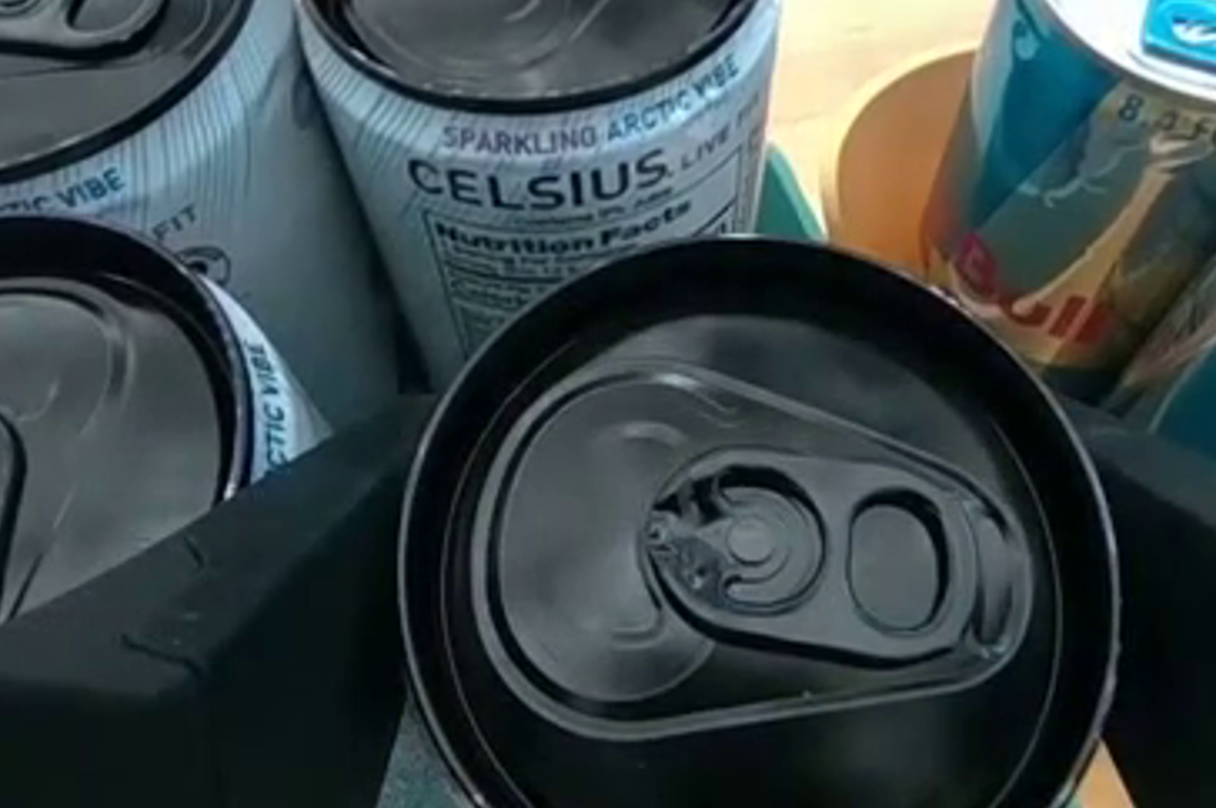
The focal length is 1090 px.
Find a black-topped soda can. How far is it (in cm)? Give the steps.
Location: (763, 549)
Endpoints: (402, 542), (1110, 542)
Apparent size = 1110 - 402 = 708 px
Physical size ≈ 5.3 cm
Depth = focal length · physical size / apparent size = 1090 · 5.3 / 708 = 8.2 cm
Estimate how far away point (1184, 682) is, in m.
0.077
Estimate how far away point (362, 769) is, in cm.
8.4
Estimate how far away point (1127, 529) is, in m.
0.083
